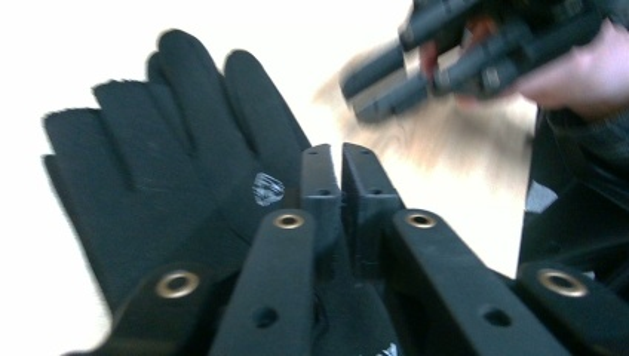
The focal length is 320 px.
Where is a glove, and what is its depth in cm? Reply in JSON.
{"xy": [174, 163], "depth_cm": 14.8}
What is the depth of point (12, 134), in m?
0.130
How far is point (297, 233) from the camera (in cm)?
7.3
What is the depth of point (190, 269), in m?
0.064
